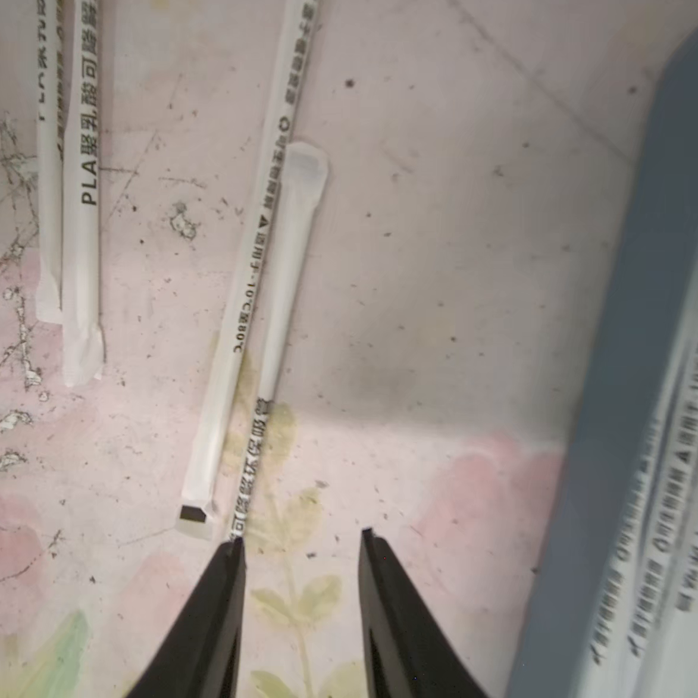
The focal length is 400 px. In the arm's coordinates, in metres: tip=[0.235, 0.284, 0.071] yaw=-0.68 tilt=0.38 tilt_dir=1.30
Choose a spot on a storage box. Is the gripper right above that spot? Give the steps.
Storage box: pixel (610, 367)
Going straight down, the gripper lands at: (324, 461)
Offset right in the picture ≈ 0.091 m
Offset up in the picture ≈ 0.038 m
Picture right, in the arm's axes = (cos(yaw), sin(yaw)) = (cos(-0.68), sin(-0.68)) = (0.778, -0.629)
Picture up, in the arm's axes = (-sin(yaw), cos(yaw)) = (0.629, 0.778)
Move = offset right · picture right + offset up · picture up = 0.091 · (0.778, -0.629) + 0.038 · (0.629, 0.778) = (0.095, -0.028) m
Goal = tip + move = (0.235, 0.284) + (0.095, -0.028) = (0.330, 0.256) m
Distance to move = √(0.095² + (-0.028)²) = 0.099 m
Lined up (within 0.02 m)? 0.099 ≥ 0.02, so no
